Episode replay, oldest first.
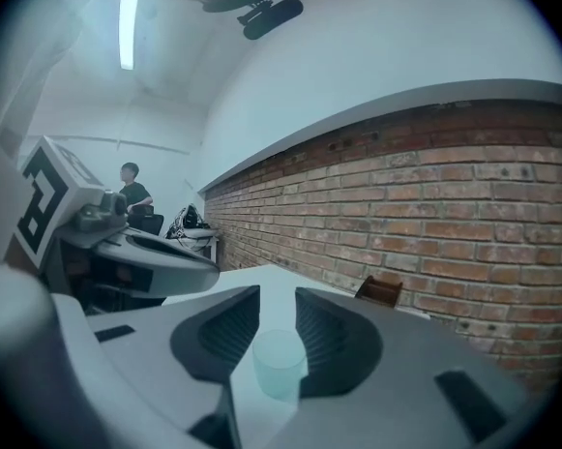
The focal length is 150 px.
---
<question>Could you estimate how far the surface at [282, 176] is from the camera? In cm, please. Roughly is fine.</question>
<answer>84</answer>
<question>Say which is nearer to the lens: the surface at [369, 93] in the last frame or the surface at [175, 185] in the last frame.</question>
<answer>surface at [369, 93] in the last frame</answer>
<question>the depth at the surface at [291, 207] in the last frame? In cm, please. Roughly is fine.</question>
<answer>78</answer>
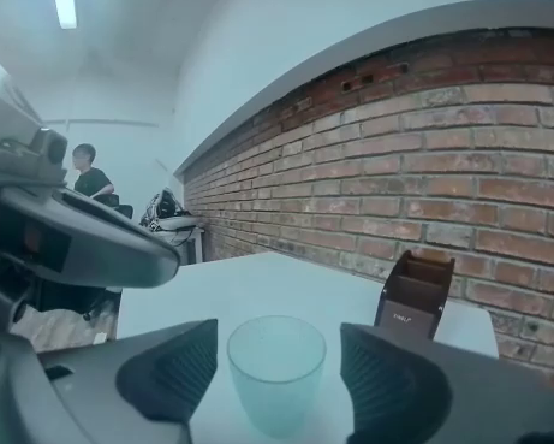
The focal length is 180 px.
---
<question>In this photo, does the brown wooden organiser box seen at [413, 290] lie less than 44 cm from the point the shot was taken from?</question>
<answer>Yes.</answer>
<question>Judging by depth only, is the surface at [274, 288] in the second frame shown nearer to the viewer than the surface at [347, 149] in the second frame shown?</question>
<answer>Yes.</answer>
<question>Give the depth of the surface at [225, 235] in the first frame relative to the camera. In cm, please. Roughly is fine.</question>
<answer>146</answer>
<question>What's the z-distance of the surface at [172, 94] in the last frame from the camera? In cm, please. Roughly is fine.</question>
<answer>208</answer>
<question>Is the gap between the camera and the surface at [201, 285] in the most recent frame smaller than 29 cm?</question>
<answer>No.</answer>
